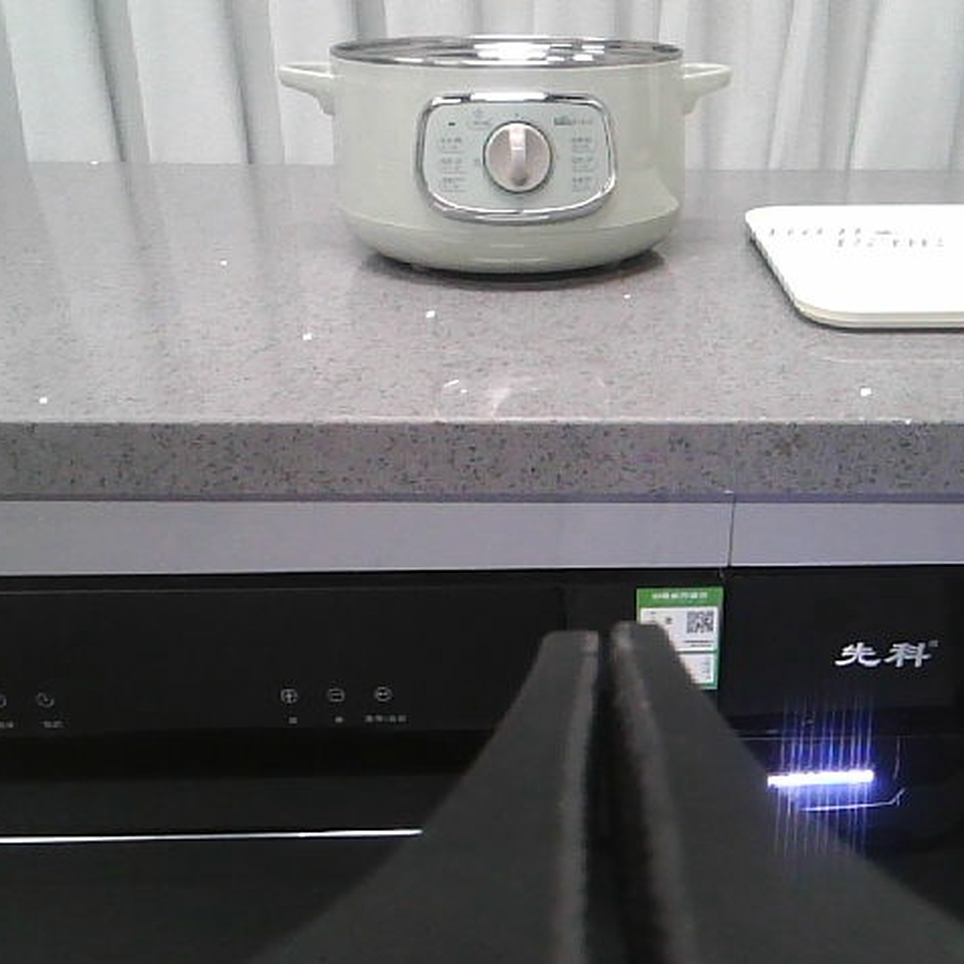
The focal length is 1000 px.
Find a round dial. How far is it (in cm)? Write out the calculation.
Location: (520, 156)
Edges: (518, 122), (518, 190)
Span in the image = 190 − 122 = 68 px
Real span ≈ 3.9 cm
Distance = focal length × real span / span in the image = 1000 × 3.9 / 68 = 57.4 cm
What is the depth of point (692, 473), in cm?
47.0
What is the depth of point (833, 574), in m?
0.512
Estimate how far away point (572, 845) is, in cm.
7.3
